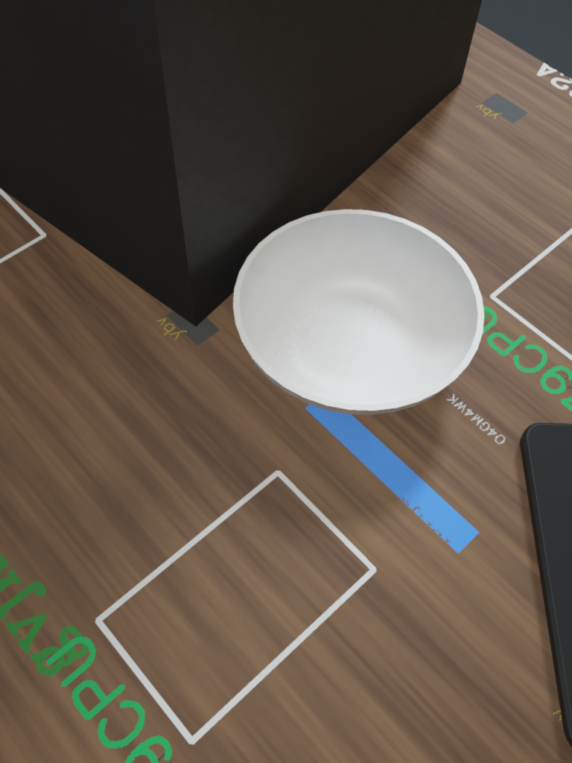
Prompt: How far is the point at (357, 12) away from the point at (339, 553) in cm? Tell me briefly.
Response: 24.8 cm or so.

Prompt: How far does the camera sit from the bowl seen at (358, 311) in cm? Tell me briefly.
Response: About 40.9 cm.

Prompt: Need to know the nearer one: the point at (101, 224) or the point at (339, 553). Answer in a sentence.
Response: That's the point at (339, 553).

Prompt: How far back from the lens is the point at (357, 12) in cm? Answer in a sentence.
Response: Its depth is about 35.8 cm.

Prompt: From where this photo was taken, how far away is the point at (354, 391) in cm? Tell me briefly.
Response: 38.2 cm from the camera.

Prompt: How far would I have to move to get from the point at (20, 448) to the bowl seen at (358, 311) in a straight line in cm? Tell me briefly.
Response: Straight line: 18.3 cm.

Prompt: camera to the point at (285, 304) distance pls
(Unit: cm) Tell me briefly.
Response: Depth: 40.7 cm.

